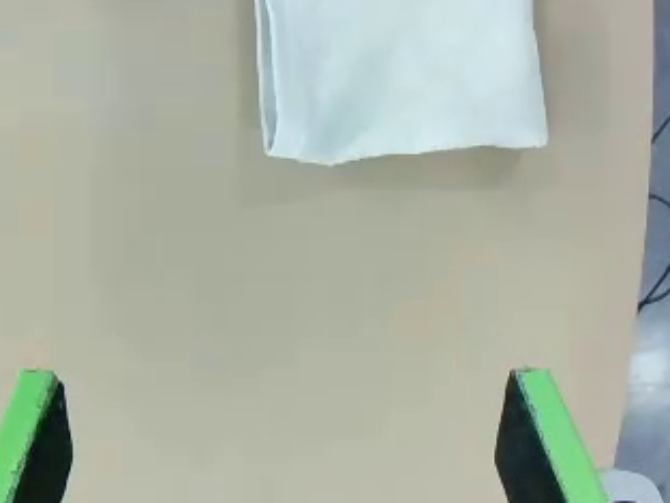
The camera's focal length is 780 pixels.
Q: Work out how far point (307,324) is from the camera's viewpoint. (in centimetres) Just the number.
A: 48.9
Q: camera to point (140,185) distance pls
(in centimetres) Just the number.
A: 49.3
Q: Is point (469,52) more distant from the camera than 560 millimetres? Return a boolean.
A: false
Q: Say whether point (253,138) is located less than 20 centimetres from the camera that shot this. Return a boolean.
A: false
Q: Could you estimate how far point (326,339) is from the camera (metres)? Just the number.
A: 0.489
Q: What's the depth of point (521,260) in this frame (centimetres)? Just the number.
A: 47.1
